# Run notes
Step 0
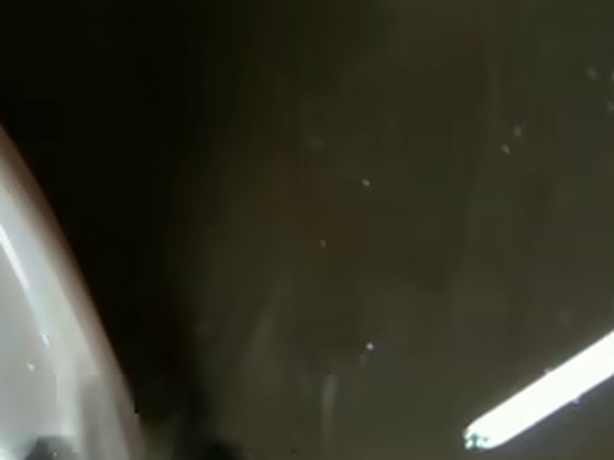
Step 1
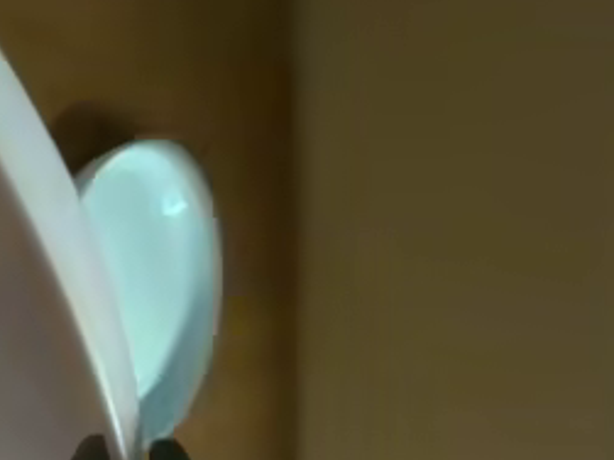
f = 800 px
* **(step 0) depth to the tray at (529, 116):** 85 millimeters
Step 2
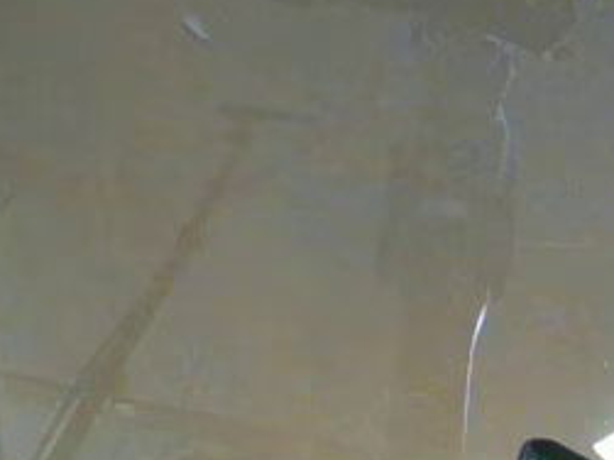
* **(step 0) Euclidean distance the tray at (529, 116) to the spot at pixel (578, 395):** 36 millimeters
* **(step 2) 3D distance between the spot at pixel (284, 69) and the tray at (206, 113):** 24 millimeters
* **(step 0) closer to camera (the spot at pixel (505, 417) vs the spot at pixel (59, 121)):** the spot at pixel (59, 121)
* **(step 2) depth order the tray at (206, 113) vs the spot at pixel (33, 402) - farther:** the spot at pixel (33, 402)
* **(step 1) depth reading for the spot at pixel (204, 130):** 629 millimeters
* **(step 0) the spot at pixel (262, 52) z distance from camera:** 80 millimeters
